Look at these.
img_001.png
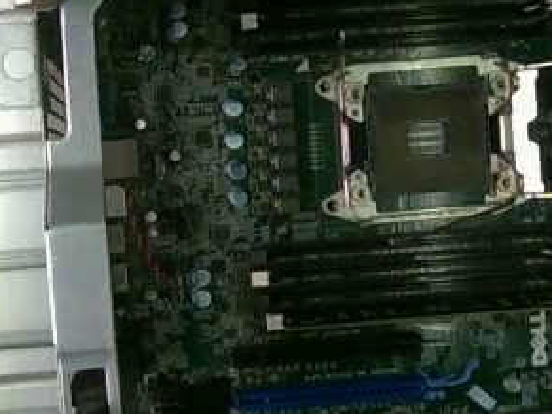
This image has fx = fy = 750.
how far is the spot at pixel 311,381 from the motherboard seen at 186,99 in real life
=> 15 centimetres
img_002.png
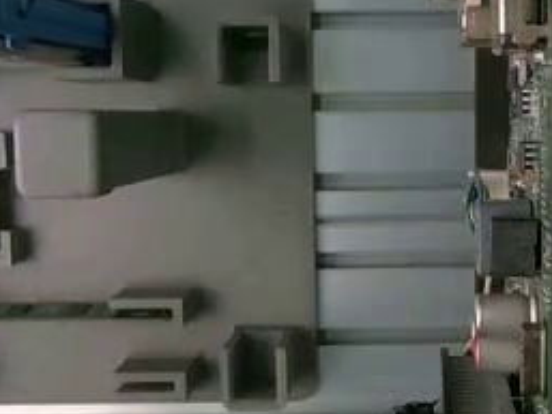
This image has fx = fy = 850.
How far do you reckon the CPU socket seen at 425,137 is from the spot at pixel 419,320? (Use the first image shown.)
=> 9 centimetres
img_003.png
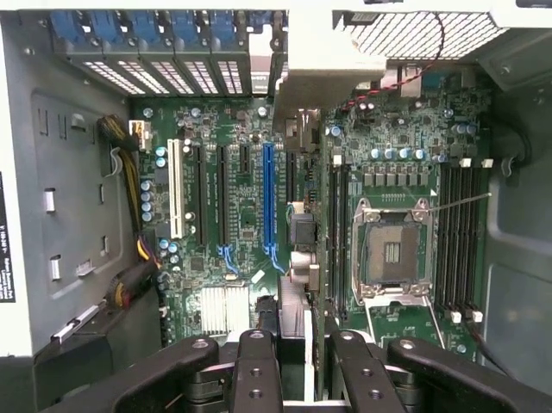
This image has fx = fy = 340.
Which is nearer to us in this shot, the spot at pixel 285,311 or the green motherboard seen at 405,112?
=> the spot at pixel 285,311
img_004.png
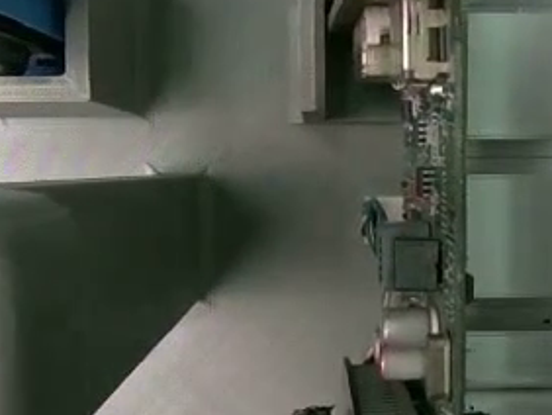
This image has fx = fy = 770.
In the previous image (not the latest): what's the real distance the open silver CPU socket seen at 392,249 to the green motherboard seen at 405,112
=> 13 centimetres
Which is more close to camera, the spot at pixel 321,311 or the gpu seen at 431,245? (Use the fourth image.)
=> the gpu seen at 431,245
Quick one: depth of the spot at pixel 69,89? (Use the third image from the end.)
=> 43 centimetres
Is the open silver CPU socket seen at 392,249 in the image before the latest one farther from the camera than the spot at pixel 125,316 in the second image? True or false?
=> false
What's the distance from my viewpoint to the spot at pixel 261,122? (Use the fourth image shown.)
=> 19 centimetres
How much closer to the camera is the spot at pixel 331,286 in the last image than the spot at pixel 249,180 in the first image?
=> 17 centimetres
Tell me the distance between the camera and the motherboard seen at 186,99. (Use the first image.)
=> 35 centimetres
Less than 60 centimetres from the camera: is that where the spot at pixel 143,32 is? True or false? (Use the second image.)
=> true
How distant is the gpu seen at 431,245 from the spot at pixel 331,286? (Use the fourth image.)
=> 7 centimetres
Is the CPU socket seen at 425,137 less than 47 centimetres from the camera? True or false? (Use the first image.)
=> true
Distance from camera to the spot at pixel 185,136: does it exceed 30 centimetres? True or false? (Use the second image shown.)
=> true
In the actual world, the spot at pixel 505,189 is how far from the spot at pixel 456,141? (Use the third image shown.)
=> 6 centimetres
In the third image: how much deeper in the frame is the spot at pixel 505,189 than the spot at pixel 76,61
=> 10 centimetres
